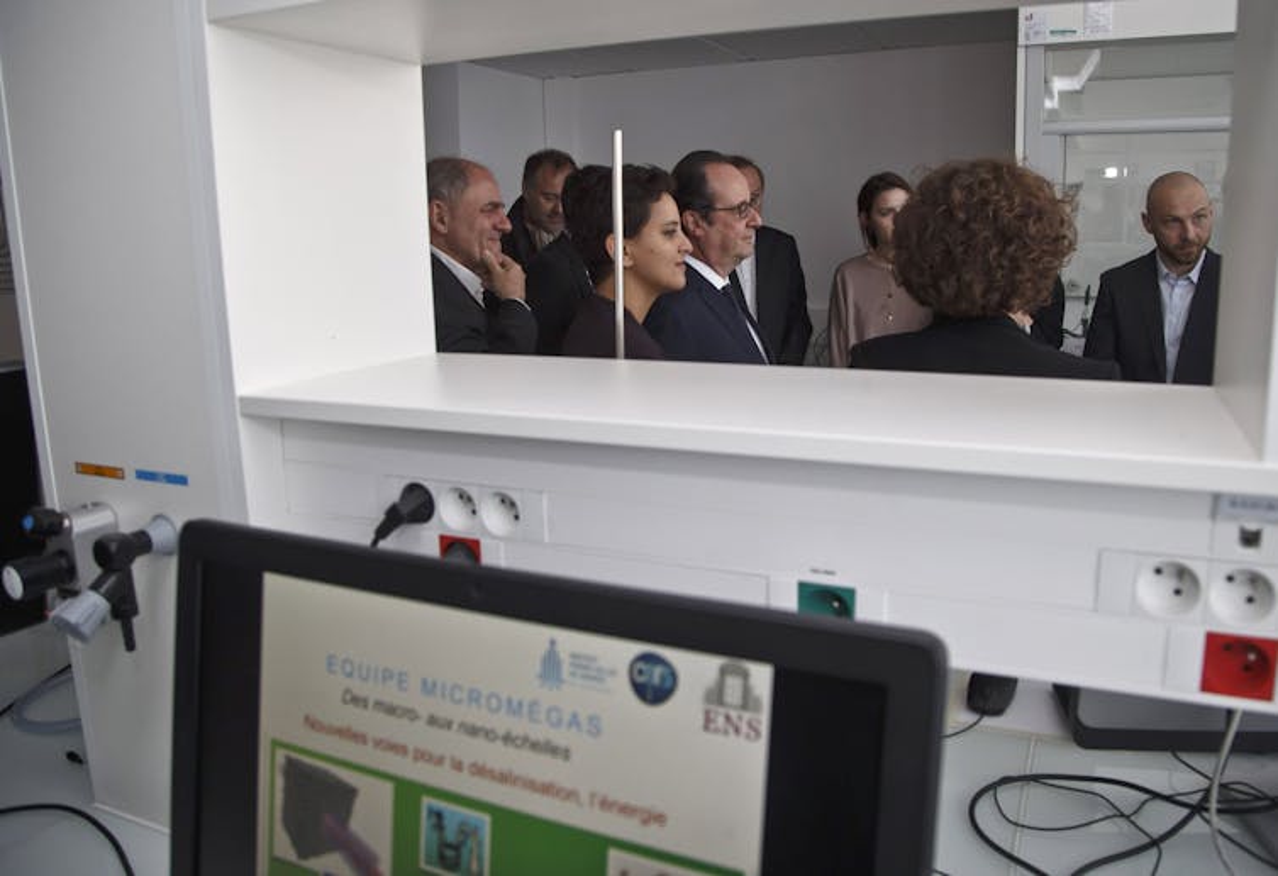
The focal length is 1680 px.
From the viewpoint, the bald man seen at (1163, 292) is farther than the white laboratory counter seen at (807, 414) by approximately 2.6 meters.
In this image, the depth of the woman with curly dark hair seen at (980, 273) is roughly 2.9 meters.
The picture puts the man in dark suit seen at (711, 268) at a depth of 3.9 meters.
Of point (1156, 636) and point (63, 255), the one farther from the camera is point (63, 255).
In this image, the depth of point (33, 180) is roughly 2.1 meters.
Point (1272, 624) lies at roughly 1.8 meters from the camera.
The direct distance between the white laboratory counter seen at (807, 414) and the man in dark suit seen at (711, 268) works out to 2.1 meters.
As the crow flies, the woman with curly dark hair seen at (980, 273) to the bald man seen at (1163, 292) is 1.8 meters.
